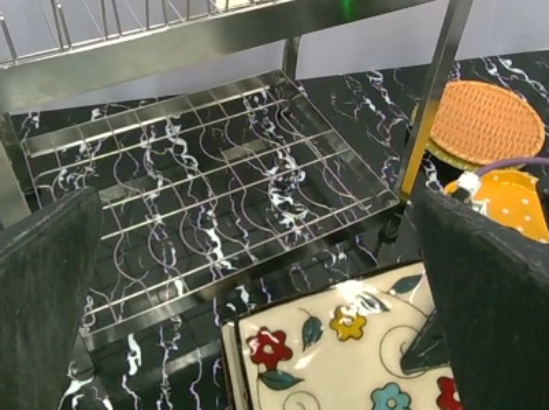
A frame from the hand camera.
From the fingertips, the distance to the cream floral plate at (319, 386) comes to 0.414 m.
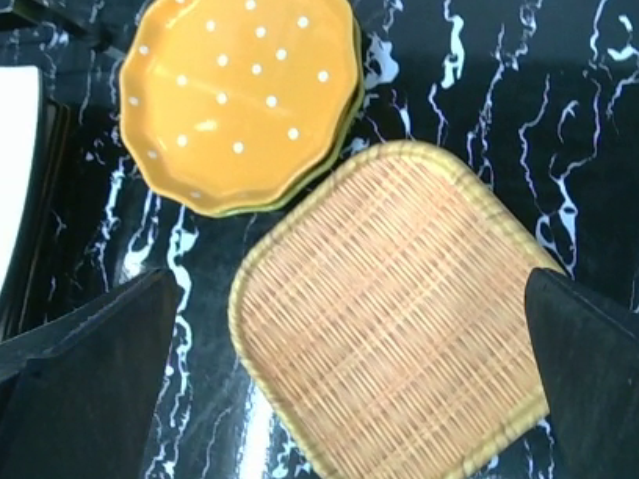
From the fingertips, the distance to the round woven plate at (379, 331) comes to 0.259 m.
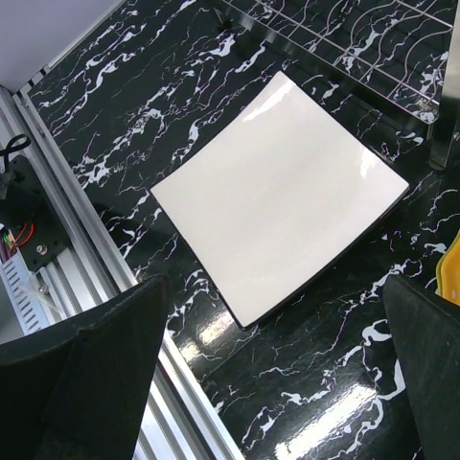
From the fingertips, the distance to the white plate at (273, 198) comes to 0.271 m.
